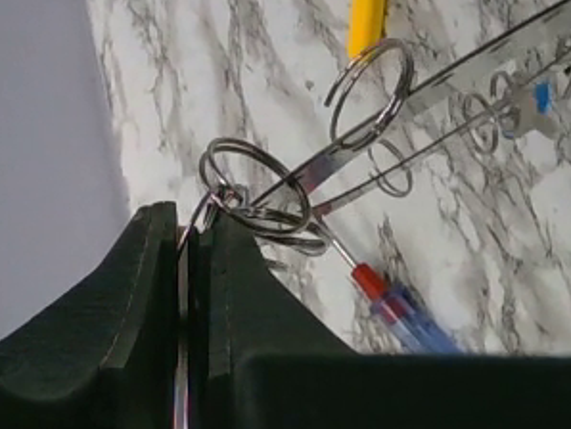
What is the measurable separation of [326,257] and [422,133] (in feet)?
0.404

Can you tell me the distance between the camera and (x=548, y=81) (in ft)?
1.234

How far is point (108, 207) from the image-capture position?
29.00 inches

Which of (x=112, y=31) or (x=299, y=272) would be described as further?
(x=112, y=31)

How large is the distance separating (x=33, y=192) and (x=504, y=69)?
462 mm

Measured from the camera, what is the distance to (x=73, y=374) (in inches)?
2.77

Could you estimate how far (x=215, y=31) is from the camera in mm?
574

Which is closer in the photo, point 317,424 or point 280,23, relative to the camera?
point 317,424

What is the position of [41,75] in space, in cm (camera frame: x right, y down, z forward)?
(-23.8, -13.5, 70.7)

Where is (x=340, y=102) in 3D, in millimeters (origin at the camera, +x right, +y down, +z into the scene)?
(34, -71, 471)

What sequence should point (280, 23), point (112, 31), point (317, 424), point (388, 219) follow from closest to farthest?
point (317, 424) < point (388, 219) < point (280, 23) < point (112, 31)

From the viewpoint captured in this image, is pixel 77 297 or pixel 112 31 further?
pixel 112 31

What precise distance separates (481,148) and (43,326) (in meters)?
0.356

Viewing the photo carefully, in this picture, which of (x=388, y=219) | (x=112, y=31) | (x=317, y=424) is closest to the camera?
(x=317, y=424)

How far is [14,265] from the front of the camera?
2.200ft

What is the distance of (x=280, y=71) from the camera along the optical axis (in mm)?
525

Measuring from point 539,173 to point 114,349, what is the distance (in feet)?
1.132

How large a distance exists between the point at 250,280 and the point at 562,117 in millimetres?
312

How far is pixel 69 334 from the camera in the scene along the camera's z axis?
3.31 inches

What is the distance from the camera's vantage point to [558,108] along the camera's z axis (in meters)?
0.376

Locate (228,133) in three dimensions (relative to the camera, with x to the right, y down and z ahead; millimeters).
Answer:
(-45, -64, 583)

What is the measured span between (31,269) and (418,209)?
38.7 centimetres

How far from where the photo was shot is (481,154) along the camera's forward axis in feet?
1.358
